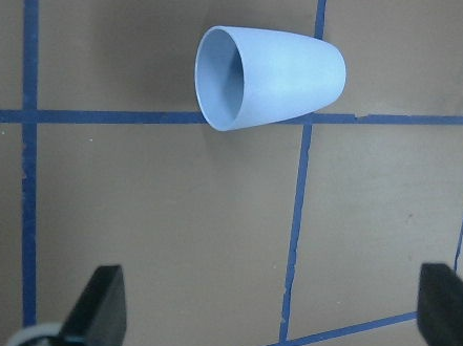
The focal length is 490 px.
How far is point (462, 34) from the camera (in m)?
0.523
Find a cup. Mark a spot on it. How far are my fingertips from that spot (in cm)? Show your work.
Where the fingertips would meet: at (270, 276), depth ≈ 15.9 cm
Cup: at (258, 76), depth ≈ 34.4 cm
Forward = object depth − fingertip depth = 34.4 − 15.9 = 18.5 cm
Right of the fingertips ≈ 0.5 cm
Down from the fingertips ≈ -9.6 cm
Distance = √(forward² + right² + down²) = √(18.5² + 0.5² + (-9.6)²) = 20.8 cm
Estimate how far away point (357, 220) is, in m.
0.518
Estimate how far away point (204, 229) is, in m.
0.441
